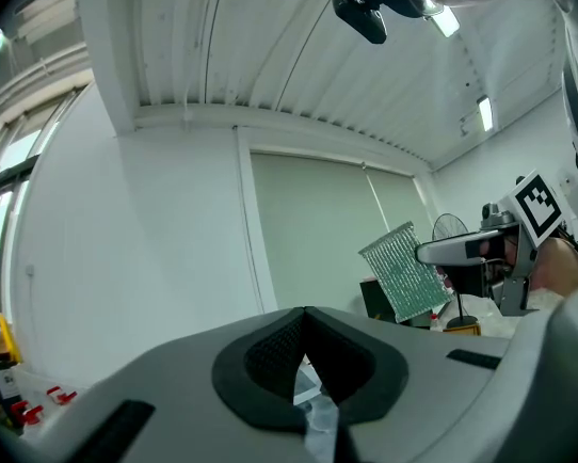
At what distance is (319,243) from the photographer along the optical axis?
4.955 ft

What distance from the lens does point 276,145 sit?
1580mm

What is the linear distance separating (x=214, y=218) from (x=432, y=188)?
13.685 feet

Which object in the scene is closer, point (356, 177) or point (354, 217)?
point (354, 217)

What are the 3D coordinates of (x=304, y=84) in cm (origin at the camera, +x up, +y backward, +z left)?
(139.5, -120.9, -12.6)

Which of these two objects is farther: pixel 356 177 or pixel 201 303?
pixel 356 177

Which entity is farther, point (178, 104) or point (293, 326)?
point (178, 104)

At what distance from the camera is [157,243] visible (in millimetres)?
888

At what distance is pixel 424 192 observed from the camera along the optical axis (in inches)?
105.94

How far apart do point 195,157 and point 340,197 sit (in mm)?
1523

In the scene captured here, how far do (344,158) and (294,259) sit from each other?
4.995 ft

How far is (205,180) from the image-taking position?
1.130 m

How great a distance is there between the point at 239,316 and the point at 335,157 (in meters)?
1.992

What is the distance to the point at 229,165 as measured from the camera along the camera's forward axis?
1.241 meters

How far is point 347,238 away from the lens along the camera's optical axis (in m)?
1.654

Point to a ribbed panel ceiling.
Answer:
(308, 57)

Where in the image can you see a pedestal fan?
(449, 225)

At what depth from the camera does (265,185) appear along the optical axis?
4.872 feet

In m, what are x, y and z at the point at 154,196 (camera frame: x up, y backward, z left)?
(0.243, -0.953, 0.957)
